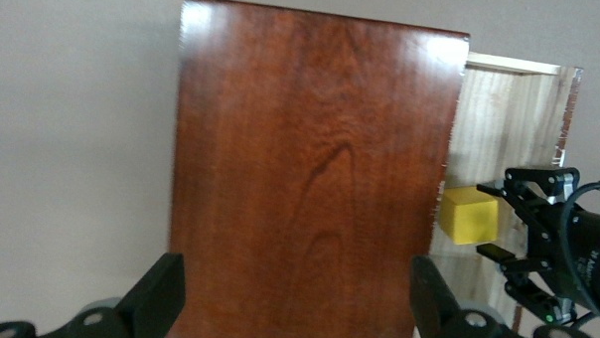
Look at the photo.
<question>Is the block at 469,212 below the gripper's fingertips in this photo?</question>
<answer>no</answer>
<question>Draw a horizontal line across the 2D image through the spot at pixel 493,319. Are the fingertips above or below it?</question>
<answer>above</answer>
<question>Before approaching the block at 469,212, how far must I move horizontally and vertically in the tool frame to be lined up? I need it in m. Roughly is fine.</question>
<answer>0.17 metres to the right, 0.05 metres down</answer>
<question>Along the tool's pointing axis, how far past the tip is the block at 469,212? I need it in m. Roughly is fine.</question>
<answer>0.25 metres</answer>
